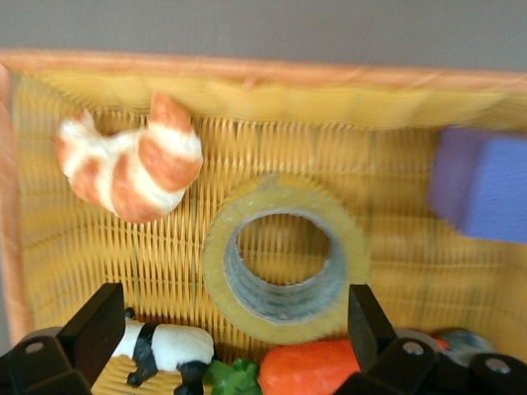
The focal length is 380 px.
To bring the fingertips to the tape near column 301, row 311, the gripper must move forty millimetres right, fifty-five millimetres down and one hundred eight millimetres forward.
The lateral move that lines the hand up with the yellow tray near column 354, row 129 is seventy-nine millimetres right.
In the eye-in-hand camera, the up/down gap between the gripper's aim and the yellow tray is seventy-six millimetres up.
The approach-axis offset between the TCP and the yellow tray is one hundred twenty-four millimetres.
